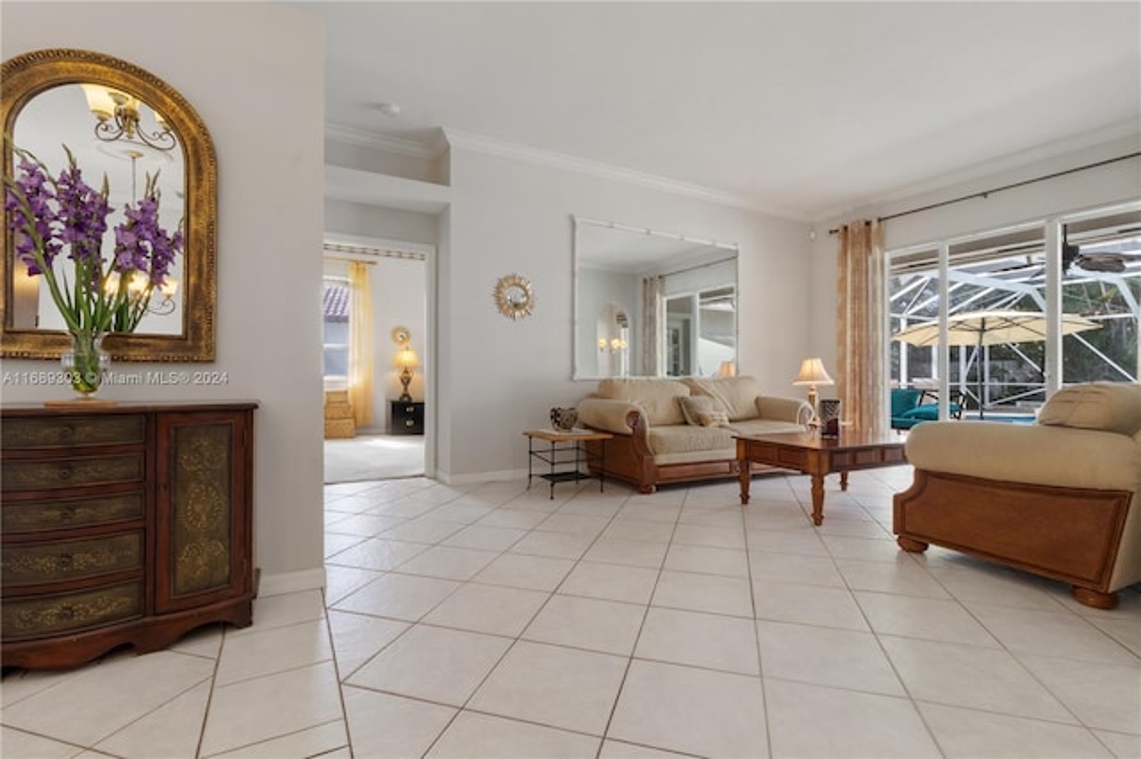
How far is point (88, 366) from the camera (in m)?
1.844
